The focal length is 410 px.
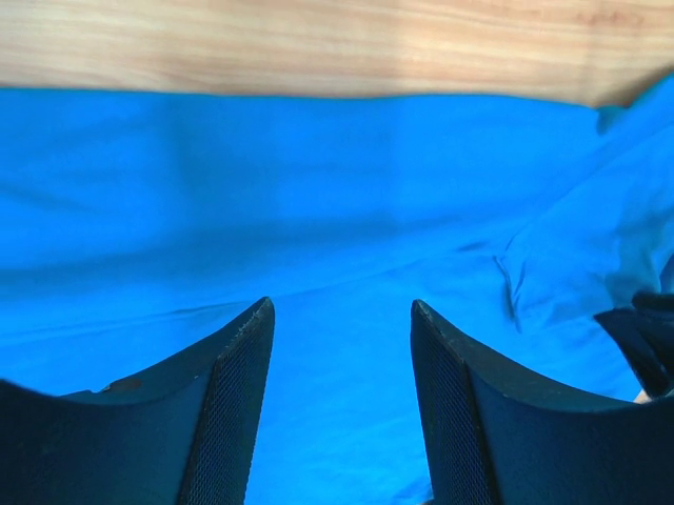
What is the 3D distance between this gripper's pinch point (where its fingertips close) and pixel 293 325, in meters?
0.105

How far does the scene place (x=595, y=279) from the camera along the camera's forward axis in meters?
0.322

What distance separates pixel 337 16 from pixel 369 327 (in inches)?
7.00

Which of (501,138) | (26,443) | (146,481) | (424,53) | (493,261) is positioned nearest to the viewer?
(26,443)

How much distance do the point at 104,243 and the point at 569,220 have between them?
29.0cm

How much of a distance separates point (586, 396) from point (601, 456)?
0.028 m

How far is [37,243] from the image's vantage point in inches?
7.33

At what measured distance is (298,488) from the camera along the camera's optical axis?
29.4 cm

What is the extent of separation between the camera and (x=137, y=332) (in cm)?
21.7

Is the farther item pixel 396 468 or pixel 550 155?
pixel 396 468

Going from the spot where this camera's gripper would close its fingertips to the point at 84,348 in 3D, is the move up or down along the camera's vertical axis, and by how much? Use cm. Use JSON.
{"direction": "down", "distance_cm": 2.8}

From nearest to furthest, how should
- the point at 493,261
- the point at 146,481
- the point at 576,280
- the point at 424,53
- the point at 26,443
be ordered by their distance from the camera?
1. the point at 26,443
2. the point at 146,481
3. the point at 424,53
4. the point at 493,261
5. the point at 576,280

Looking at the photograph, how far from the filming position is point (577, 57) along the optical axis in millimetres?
252

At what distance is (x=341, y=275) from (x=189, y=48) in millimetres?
139

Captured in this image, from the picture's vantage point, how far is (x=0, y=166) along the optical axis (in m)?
0.172

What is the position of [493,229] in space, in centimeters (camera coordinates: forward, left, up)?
(26.9, -9.8, 1.7)

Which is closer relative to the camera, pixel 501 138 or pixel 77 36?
pixel 77 36

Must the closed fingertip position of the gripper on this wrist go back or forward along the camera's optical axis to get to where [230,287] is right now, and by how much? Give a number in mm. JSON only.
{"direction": "forward", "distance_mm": 75}

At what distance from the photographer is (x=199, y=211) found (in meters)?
0.206

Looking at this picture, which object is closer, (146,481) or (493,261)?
(146,481)

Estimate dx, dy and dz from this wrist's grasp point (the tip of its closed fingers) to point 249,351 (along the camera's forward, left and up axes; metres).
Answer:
(-0.040, 0.024, -0.005)

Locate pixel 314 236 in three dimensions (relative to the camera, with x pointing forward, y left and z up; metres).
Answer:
(0.230, 0.017, 0.011)

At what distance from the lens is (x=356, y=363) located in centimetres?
27.3

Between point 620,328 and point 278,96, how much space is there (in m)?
0.294

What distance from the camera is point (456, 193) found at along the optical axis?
0.820 ft

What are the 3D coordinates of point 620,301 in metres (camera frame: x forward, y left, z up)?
(0.331, -0.225, -0.037)

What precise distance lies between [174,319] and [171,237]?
47 mm
